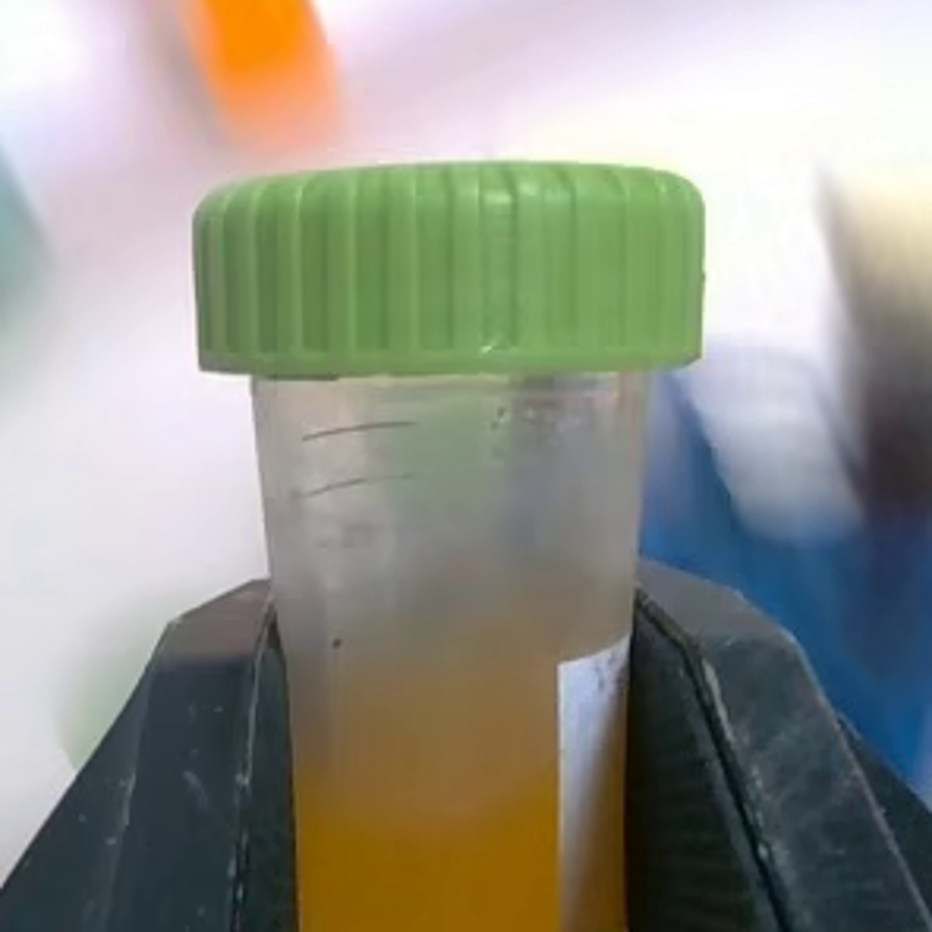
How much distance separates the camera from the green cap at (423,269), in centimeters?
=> 7 cm
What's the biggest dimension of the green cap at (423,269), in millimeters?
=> 32 mm
